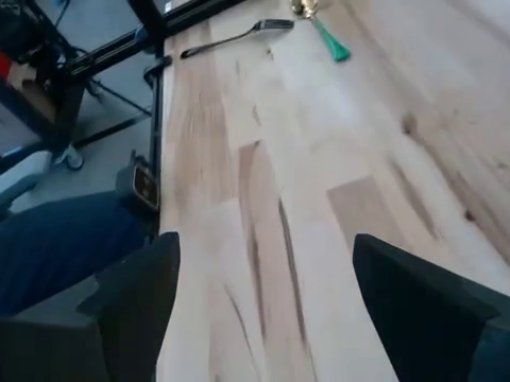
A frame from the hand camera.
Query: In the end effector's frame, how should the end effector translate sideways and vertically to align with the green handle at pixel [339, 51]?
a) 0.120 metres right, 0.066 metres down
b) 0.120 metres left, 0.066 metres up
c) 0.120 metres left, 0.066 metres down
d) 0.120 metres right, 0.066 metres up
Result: d
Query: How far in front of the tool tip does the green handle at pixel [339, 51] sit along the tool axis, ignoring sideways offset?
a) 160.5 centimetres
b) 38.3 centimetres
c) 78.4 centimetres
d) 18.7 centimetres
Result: b
